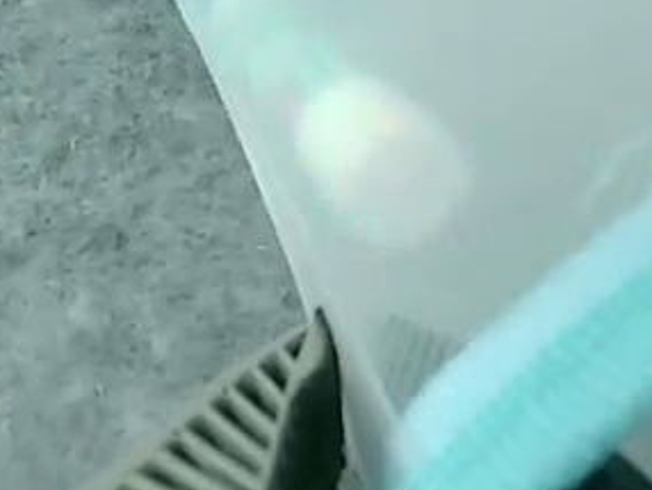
**Question:** Depth estimate for the point at (147, 388), please. Give it in inches. Round it.
**Answer:** It's about 9 in away.

**Question:** I'd like the distance from the camera to the point at (402, 140). Give it in inches. Round it.
**Answer:** Roughly 8 in.

**Question:** Please report the distance between the lens and the translucent pouch located at (641, 19). Give it in inches. Round it.
**Answer:** Looks like 9 in.

**Question:** Can you see whether the point at (258, 69) or the point at (33, 14) is farther from the camera?
**Answer:** That's the point at (33, 14).

